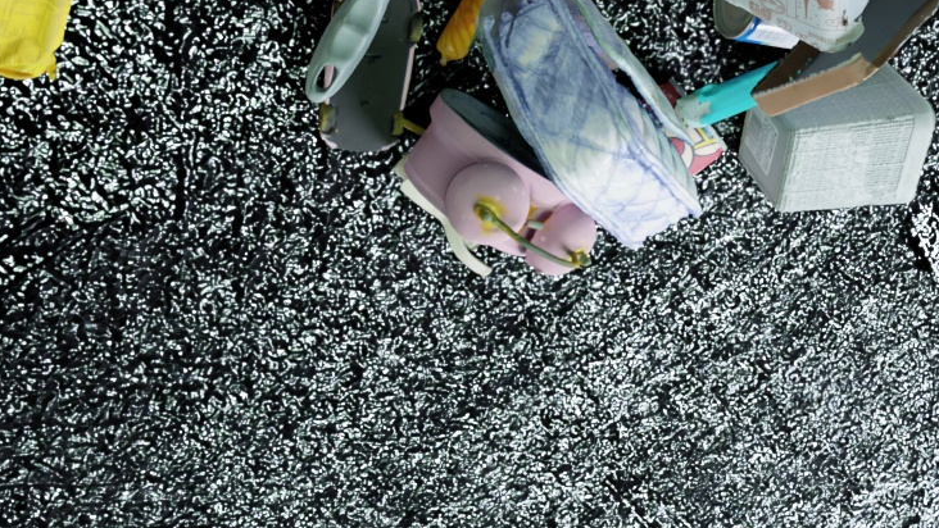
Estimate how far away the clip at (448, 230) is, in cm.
81.4
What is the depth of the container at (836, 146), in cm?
89.3
